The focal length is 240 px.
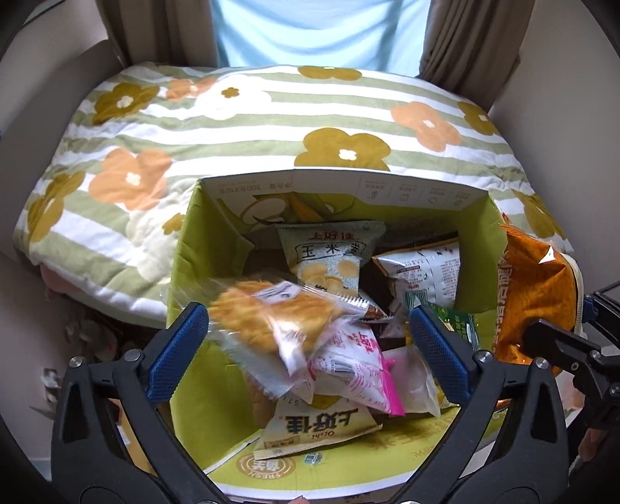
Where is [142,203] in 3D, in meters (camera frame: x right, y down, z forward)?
(-0.443, -0.092, 0.514)

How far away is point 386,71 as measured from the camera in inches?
39.97

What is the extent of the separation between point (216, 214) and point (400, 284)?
19.4 cm

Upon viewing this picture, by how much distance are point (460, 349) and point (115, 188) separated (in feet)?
2.40

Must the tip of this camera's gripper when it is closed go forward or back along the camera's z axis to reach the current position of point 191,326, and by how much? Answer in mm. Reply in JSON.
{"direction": "back", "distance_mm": 42}

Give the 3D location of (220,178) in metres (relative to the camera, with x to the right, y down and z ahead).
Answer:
(-0.079, -0.053, 0.196)

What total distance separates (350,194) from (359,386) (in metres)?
0.17

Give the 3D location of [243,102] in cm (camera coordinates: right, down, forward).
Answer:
(-22.8, -46.8, 70.3)

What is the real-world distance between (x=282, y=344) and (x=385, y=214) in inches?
7.02

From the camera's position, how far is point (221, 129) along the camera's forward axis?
0.64m

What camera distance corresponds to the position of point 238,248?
279 millimetres

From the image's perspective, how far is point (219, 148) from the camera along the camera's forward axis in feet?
1.98

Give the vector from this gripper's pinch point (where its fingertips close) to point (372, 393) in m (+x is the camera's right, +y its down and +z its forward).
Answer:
(0.051, 0.089, 0.027)

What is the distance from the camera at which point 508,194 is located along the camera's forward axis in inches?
23.86

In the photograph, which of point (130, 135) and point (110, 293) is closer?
point (110, 293)

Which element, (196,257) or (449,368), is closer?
(449,368)

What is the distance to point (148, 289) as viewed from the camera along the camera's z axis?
43.5 cm

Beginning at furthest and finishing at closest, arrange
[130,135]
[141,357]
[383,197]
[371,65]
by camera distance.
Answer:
[371,65], [130,135], [383,197], [141,357]

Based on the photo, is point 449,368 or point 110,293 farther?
point 110,293

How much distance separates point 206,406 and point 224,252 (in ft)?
0.52

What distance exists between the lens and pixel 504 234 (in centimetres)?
19.9

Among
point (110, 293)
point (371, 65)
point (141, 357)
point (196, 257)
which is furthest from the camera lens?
point (371, 65)

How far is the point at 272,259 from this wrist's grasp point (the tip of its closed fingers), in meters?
0.17

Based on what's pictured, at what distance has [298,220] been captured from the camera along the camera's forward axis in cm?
26.1

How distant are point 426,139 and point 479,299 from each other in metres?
0.68

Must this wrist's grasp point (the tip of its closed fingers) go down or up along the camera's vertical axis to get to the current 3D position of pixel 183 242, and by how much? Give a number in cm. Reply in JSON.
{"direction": "up", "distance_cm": 3.1}

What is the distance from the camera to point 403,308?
0.706ft
